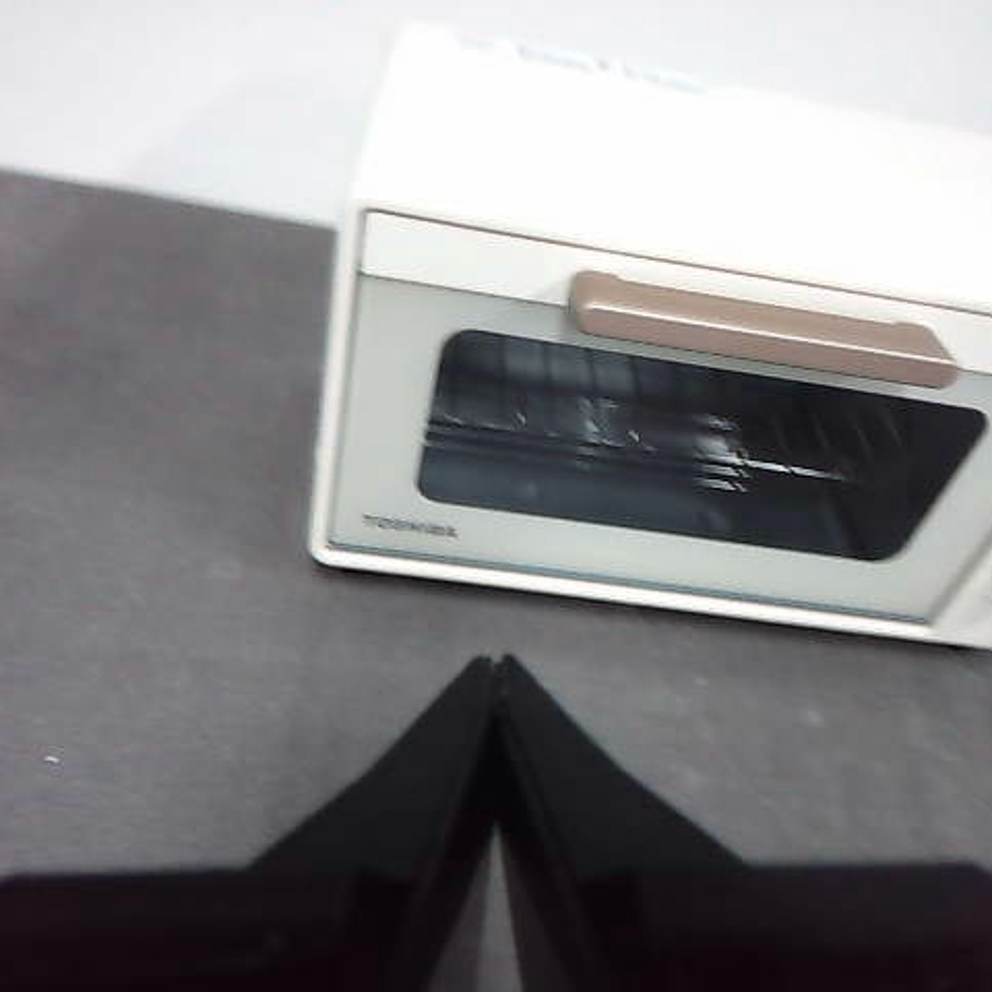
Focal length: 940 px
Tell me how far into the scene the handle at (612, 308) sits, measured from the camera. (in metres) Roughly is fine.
0.31 metres.

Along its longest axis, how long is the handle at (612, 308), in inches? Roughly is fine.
5 inches.

